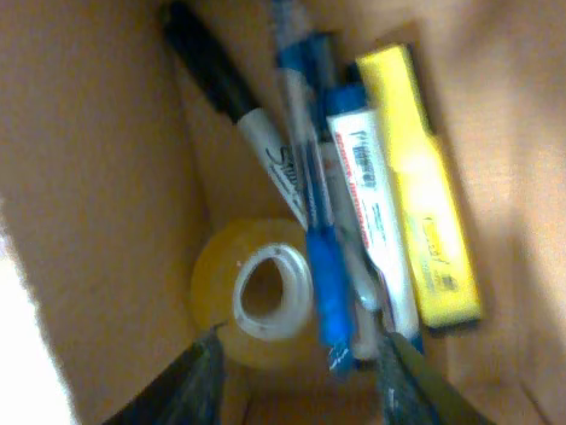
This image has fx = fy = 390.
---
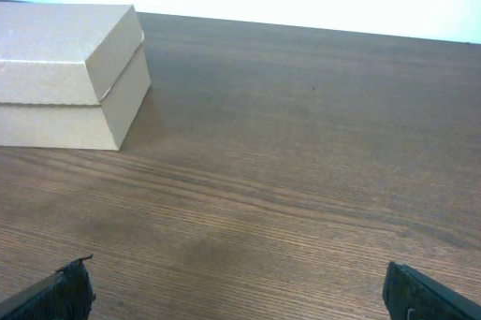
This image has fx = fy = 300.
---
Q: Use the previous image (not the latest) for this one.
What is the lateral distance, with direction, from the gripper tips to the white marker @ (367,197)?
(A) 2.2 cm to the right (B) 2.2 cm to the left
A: (A) 2.2 cm to the right
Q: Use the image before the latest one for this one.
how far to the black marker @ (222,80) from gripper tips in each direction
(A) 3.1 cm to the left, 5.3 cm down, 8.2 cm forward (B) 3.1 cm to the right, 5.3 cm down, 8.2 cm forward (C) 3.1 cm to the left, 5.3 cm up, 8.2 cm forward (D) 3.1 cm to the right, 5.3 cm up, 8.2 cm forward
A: (C) 3.1 cm to the left, 5.3 cm up, 8.2 cm forward
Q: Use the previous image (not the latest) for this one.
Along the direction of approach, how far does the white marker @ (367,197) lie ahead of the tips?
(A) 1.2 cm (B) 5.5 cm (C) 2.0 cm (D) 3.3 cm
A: (B) 5.5 cm
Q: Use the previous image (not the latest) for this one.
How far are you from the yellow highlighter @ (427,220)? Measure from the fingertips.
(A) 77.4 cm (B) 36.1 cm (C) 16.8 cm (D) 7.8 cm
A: (D) 7.8 cm
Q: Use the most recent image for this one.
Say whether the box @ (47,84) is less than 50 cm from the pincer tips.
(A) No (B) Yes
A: (B) Yes
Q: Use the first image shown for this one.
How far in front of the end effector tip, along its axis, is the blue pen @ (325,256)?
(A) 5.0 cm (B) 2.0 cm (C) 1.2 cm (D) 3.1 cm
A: (A) 5.0 cm
